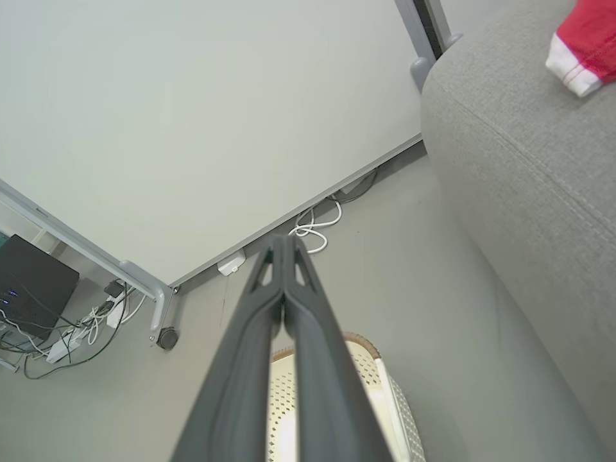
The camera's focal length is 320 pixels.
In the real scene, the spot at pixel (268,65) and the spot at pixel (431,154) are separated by 14.9in, point to point.
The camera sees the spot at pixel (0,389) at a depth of 59.4in.
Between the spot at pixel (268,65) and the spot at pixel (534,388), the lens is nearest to the spot at pixel (534,388).
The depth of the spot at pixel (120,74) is 23.2in.
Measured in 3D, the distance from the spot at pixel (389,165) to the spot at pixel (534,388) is 23.6in.
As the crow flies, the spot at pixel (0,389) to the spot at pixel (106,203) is 65.5in.
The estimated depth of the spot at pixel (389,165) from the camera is 34.2in.
